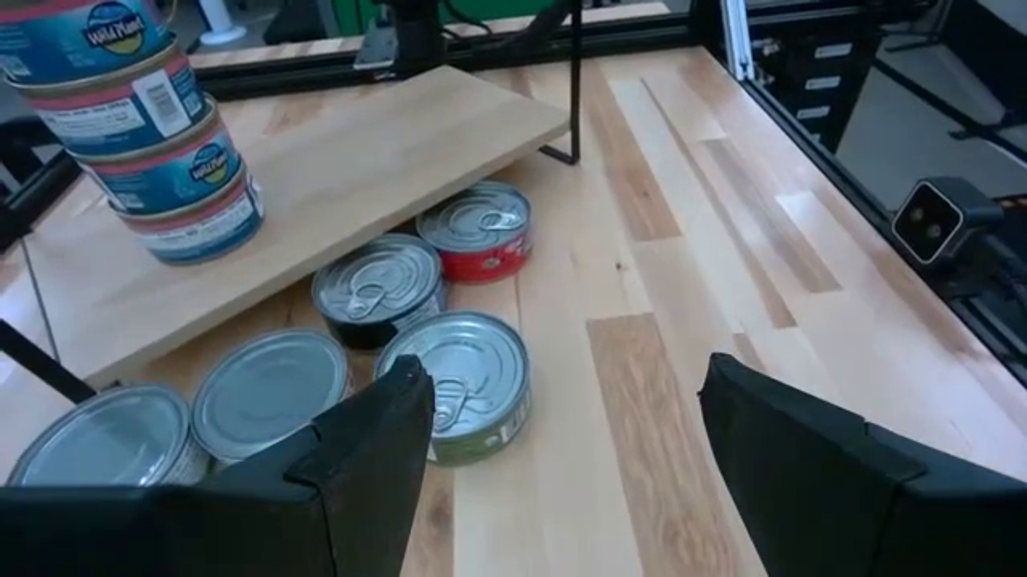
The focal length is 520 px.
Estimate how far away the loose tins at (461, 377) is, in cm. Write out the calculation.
Actual size ≈ 9.0 cm
Endpoints: (423, 320), (506, 445)
Size in the image = sqrt((506 - 423)^2 + (445 - 320)^2) = 150 px
Distance from the camera = focal length * actual size / size in the image = 520 * 9.0 / 150 = 31.2 cm
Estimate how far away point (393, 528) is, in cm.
8.2
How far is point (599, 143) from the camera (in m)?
0.512
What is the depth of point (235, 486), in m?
0.057
